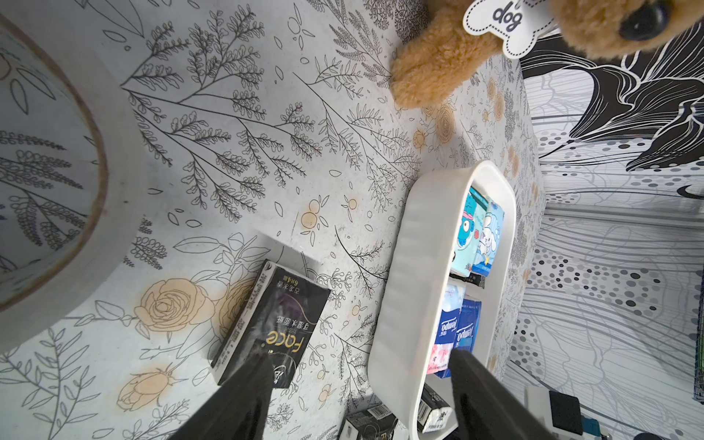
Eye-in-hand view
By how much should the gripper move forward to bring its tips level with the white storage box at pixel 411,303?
0.097 metres
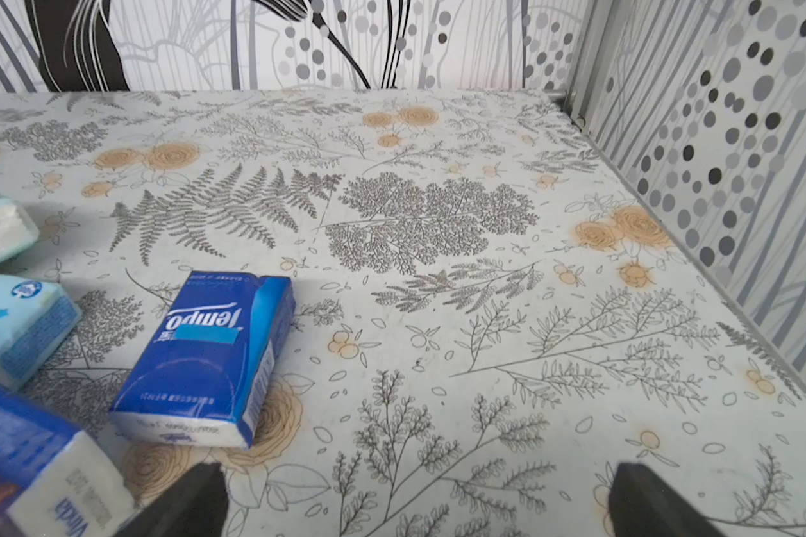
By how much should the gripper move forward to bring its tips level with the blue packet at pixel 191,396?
0.063 metres
